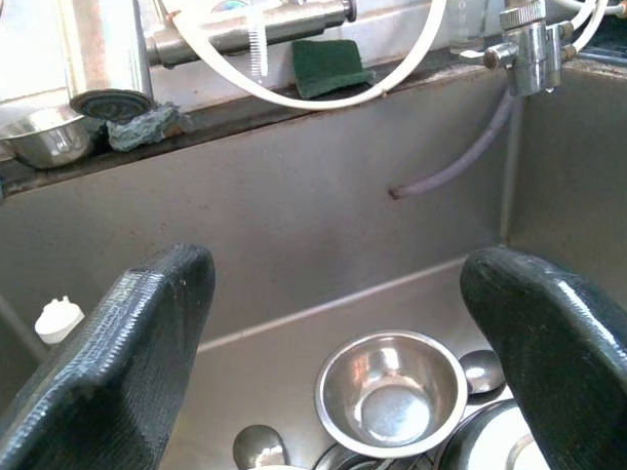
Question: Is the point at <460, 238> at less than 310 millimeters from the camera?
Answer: No.

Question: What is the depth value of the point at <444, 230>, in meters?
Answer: Close to 0.455 meters.

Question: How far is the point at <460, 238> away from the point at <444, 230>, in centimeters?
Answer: About 2.6 centimeters, straight-line.

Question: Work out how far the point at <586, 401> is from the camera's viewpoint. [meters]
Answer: Approximately 0.062 meters.

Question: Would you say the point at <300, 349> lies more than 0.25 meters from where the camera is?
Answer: Yes.

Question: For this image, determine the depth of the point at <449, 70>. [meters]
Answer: About 0.364 meters.

